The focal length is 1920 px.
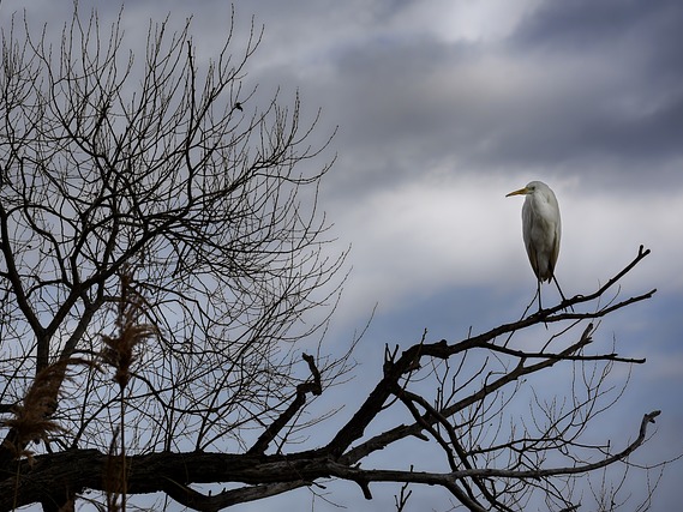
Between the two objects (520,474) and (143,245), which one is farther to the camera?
(143,245)

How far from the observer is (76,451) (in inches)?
450

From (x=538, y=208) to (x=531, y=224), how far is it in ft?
0.54

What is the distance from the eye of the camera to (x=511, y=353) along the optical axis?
1104 cm

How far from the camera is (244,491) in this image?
1144 centimetres

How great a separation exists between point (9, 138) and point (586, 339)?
431 centimetres

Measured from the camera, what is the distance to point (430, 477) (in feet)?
34.4

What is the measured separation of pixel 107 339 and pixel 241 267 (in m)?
7.58

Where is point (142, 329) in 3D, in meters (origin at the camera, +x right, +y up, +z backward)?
(-0.57, -0.21, -5.54)

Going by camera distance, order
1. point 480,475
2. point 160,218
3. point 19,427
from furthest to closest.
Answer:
point 160,218 > point 480,475 > point 19,427

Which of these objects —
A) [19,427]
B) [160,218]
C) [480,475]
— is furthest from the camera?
[160,218]

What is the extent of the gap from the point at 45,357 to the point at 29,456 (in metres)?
6.34

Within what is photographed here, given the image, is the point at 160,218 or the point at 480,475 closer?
the point at 480,475

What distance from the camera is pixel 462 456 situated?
11.1 meters

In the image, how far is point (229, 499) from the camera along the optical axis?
37.3ft

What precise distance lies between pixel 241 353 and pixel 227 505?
1384 mm

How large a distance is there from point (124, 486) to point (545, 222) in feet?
39.6

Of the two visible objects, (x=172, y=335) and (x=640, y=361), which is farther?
(x=172, y=335)

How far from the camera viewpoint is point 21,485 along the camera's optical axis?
11206 millimetres

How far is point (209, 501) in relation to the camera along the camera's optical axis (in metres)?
11.3

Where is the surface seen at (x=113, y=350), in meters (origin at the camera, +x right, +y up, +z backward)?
(-0.66, -0.28, -5.60)

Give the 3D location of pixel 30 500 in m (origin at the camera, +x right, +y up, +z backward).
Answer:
(-1.86, -1.47, -11.52)

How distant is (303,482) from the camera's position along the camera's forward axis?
1134cm
